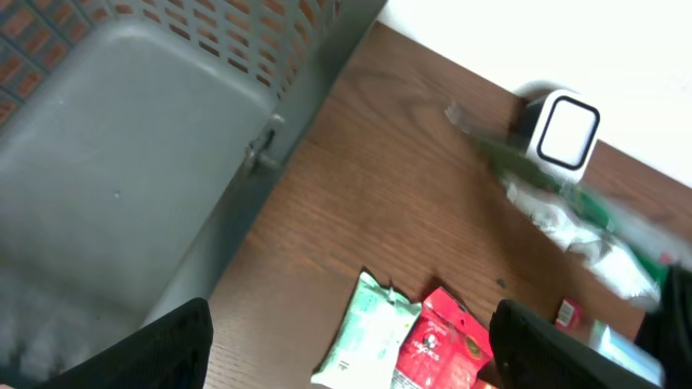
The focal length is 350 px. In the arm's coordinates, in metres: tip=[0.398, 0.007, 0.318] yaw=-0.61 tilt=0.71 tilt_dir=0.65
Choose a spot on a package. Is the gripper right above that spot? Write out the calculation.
Package: at (381, 317)
Spot straight below the gripper: (275, 281)
Gap right in the image: about 0.118 m
Gap up in the image: about -0.040 m
Image right, in the arm's axes = (cos(yaw), sin(yaw)) = (cos(-0.61), sin(-0.61)) = (0.820, -0.573)
Image up, in the arm's axes = (-sin(yaw), cos(yaw)) = (0.573, 0.820)
Move = gap right * image right + gap up * image up = 0.118 * (0.820, -0.573) + (-0.040) * (0.573, 0.820) = (0.074, -0.100) m
New position = tip + move = (0.398, 0.007) + (0.074, -0.100) = (0.472, -0.093) m
Distance to move = sqrt(0.074^2 + (-0.100)^2) = 0.124 m
Lined up (within 0.02 m)? 0.124 >= 0.02, so no
